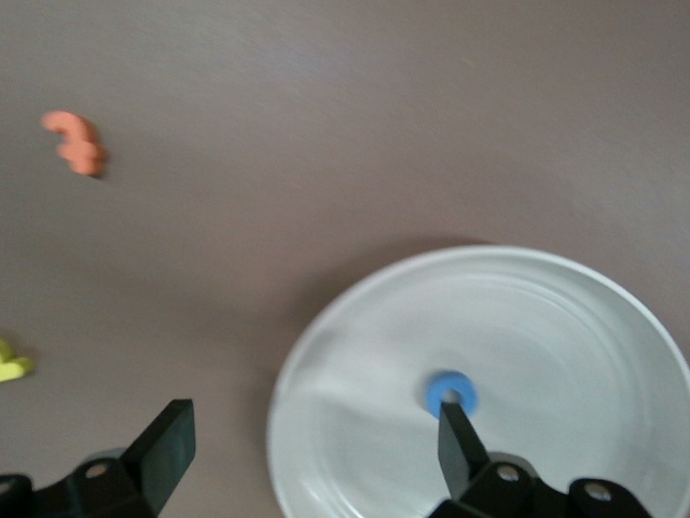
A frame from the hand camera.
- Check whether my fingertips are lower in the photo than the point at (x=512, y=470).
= no
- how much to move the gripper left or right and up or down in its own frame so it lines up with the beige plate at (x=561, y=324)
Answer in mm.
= right: 113 / up: 25
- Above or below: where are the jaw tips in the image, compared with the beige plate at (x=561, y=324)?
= below
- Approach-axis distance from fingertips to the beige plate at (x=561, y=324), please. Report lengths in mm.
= 37
